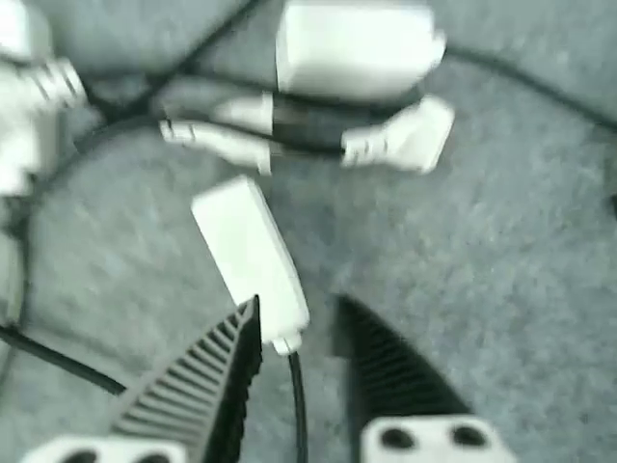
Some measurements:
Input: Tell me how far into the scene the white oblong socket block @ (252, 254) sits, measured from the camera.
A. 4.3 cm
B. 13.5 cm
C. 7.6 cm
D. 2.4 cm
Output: B
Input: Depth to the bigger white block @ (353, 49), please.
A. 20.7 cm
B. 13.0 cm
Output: B
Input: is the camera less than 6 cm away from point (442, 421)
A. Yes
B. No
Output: B
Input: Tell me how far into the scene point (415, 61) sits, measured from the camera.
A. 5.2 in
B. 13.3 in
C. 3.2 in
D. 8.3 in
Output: A
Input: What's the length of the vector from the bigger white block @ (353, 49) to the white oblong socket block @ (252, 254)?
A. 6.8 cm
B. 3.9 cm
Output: A
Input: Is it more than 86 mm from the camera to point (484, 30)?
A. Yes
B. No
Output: A
